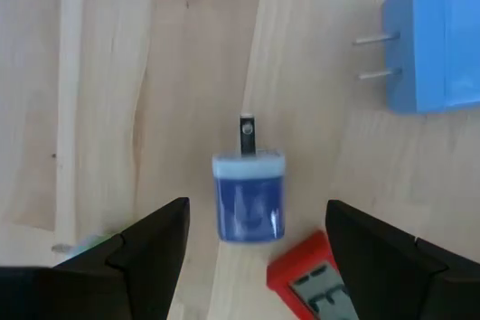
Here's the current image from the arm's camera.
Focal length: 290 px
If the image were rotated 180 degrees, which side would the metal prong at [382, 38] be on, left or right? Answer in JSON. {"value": "left"}
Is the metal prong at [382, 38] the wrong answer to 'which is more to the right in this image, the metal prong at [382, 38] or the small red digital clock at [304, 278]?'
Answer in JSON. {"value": "no"}
